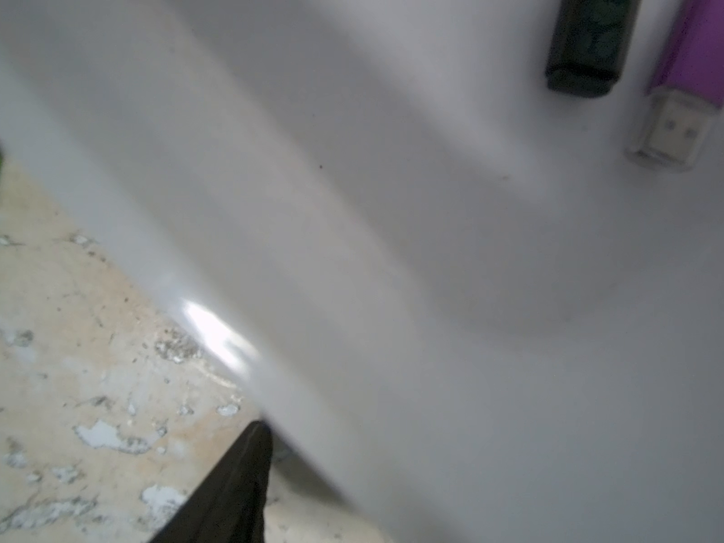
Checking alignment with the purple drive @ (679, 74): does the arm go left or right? right
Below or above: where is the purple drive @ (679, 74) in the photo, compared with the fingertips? above
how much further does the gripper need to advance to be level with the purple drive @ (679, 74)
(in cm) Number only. 2.3
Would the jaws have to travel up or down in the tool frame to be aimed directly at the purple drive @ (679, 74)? up
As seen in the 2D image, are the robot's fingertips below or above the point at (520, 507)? above
